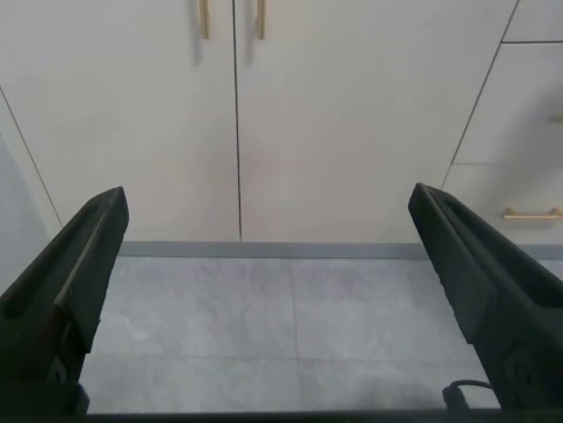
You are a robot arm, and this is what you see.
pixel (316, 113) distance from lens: 0.708 m.
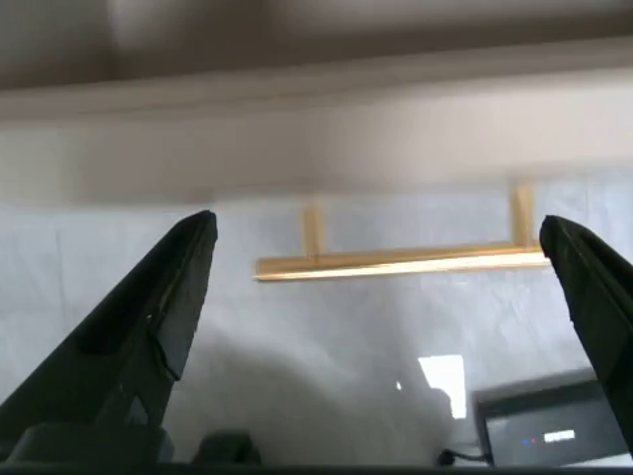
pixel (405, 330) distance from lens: 0.392 m.
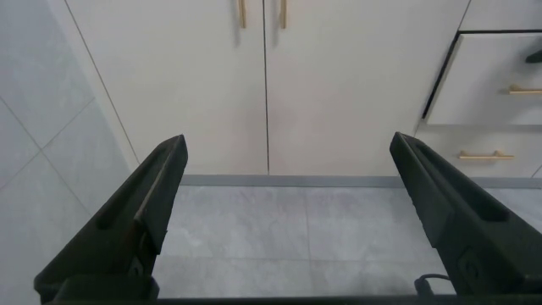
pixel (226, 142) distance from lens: 0.833 m.
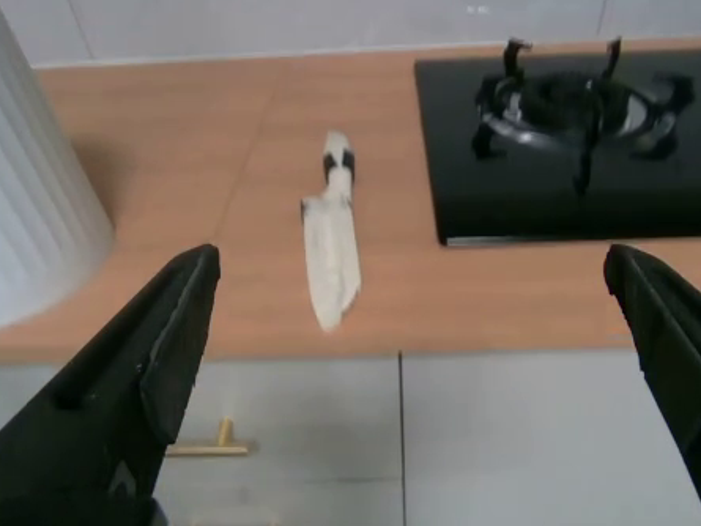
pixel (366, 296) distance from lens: 0.399 m.
